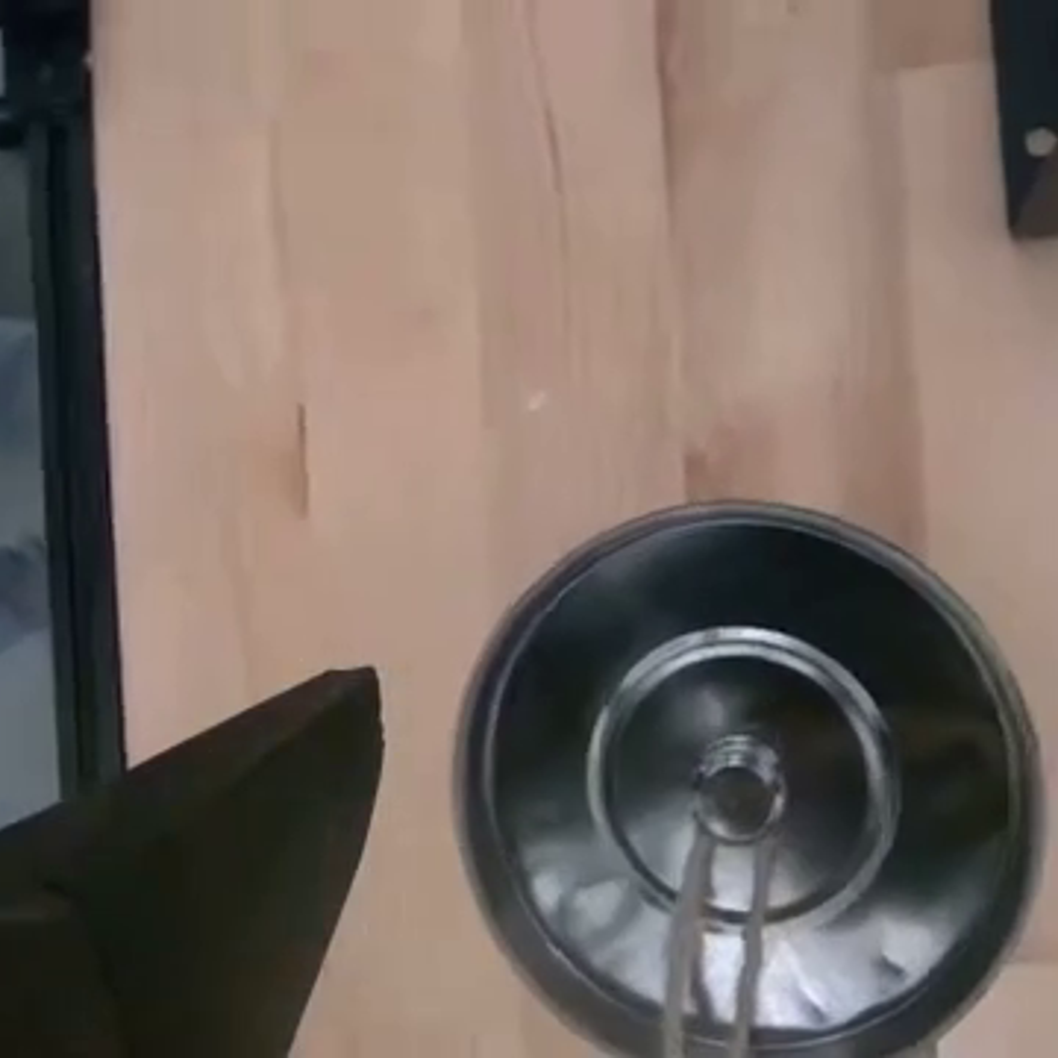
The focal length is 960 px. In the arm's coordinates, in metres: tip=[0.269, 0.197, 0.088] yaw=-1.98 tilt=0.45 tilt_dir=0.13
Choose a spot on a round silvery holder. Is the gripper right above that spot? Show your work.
Round silvery holder: pixel (742, 686)
Going straight down, the gripper lands at: (751, 683)
Offset right in the image ≈ -0.001 m
Offset up in the image ≈ 0.000 m
Image right, in the arm's axes = (cos(yaw), sin(yaw)) = (cos(-1.98), sin(-1.98)) = (-0.398, -0.917)
Image up, in the arm's axes = (-sin(yaw), cos(yaw)) = (0.917, -0.398)
Move = offset right · image right + offset up · image up = -0.001 · (-0.398, -0.917) + 0.000 · (0.917, -0.398) = (0.000, 0.001) m
Target = tip + move = (0.269, 0.197) + (0.000, 0.001) = (0.269, 0.198) m
Distance to move = √(0.000² + 0.001²) = 0.001 m
Lined up (within 0.02 m)? 0.001 < 0.02, so yes
